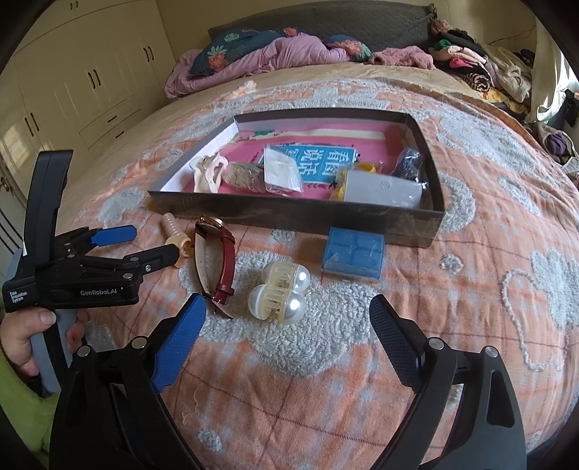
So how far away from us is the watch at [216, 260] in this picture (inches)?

I'd estimate 7.5 in.

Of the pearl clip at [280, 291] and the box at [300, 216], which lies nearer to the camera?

Looks like the pearl clip.

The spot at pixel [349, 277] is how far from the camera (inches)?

Looks like 6.4 in.

